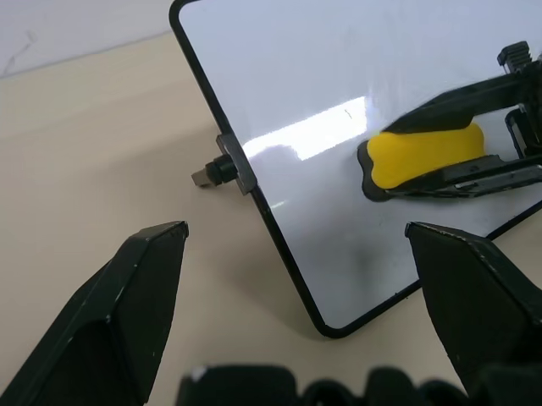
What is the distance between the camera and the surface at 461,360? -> 2.9 inches
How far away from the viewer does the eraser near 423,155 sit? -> 6.4 inches
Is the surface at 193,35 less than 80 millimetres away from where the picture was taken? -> no
